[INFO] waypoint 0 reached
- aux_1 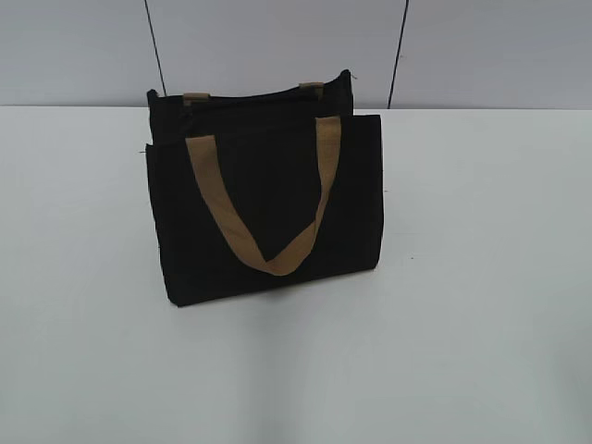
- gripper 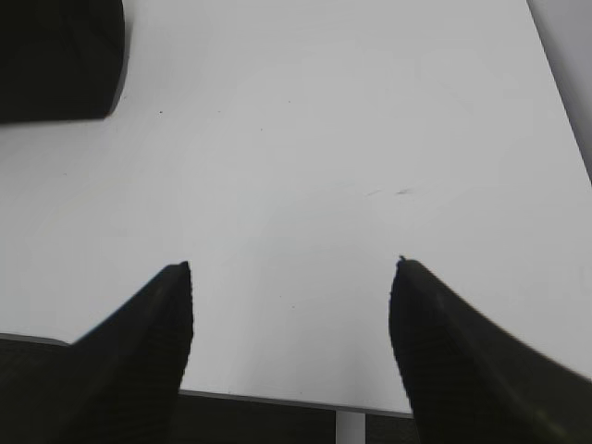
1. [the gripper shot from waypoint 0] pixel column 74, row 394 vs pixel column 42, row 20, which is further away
pixel column 42, row 20
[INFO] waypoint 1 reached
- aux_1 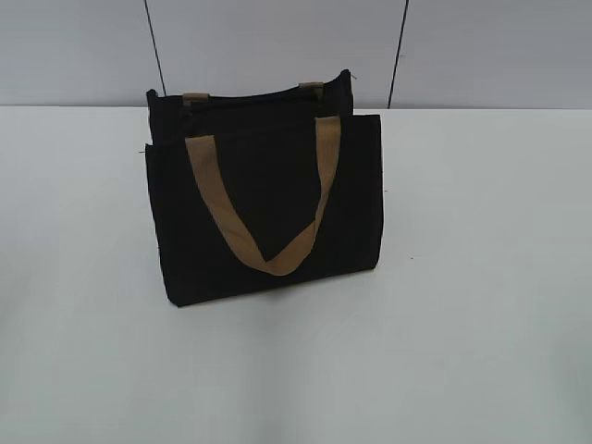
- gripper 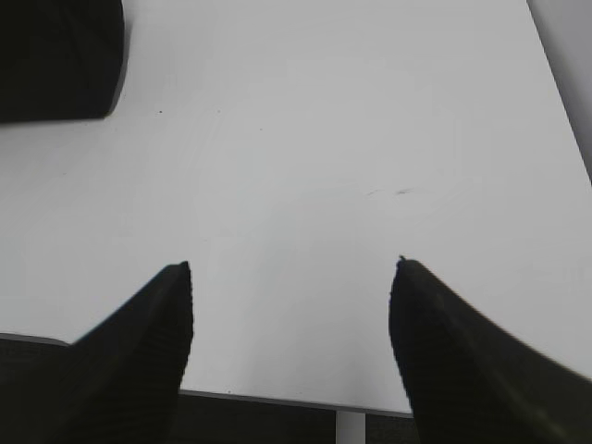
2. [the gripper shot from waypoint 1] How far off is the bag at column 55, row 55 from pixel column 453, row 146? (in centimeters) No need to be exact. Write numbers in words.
thirty-seven centimetres
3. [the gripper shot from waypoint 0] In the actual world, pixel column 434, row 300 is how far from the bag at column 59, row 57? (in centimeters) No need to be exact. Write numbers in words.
forty centimetres
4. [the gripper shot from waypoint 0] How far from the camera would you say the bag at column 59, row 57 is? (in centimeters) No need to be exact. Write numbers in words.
thirty-nine centimetres
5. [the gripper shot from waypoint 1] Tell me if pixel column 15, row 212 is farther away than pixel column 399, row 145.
nope
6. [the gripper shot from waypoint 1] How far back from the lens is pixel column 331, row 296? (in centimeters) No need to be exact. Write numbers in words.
thirty-six centimetres
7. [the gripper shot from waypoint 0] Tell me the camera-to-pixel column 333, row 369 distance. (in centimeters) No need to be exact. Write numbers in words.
thirty-three centimetres
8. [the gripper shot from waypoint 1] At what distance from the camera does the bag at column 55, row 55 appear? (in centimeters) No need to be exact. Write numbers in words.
thirty-nine centimetres
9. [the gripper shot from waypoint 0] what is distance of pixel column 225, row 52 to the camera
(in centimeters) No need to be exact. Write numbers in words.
fifty centimetres
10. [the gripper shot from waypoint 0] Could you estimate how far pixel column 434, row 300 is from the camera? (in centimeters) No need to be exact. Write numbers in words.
nine centimetres
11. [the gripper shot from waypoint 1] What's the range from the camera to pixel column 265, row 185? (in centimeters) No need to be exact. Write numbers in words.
forty-one centimetres
